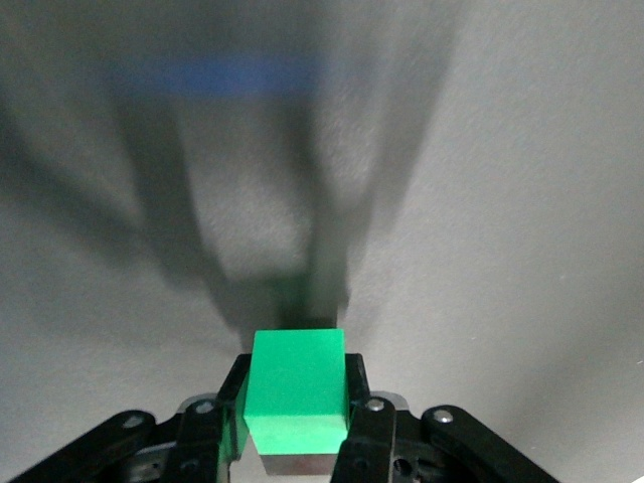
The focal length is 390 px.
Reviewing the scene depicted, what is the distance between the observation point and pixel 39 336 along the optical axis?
0.16m

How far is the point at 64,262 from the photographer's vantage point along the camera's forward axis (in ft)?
0.45

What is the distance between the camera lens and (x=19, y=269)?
13.6cm

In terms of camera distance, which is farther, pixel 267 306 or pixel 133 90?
pixel 267 306

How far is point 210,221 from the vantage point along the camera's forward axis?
0.13 metres

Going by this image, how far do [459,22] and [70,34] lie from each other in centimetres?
9.4

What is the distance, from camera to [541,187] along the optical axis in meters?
0.13

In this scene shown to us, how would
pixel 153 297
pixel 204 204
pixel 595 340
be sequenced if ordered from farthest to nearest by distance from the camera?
pixel 595 340
pixel 153 297
pixel 204 204

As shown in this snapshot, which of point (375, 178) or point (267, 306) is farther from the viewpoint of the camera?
point (267, 306)

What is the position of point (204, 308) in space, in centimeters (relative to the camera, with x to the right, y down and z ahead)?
(-4.9, 2.5, 15.8)

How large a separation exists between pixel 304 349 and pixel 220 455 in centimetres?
5.2

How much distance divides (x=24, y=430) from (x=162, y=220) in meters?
0.17

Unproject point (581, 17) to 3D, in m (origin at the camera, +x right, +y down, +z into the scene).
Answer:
(0.066, -0.059, 0.099)

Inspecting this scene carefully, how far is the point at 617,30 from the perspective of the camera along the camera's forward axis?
10.2 cm

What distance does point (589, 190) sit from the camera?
137 millimetres

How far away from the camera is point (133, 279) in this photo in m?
0.14

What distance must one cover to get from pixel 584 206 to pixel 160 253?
15.4cm
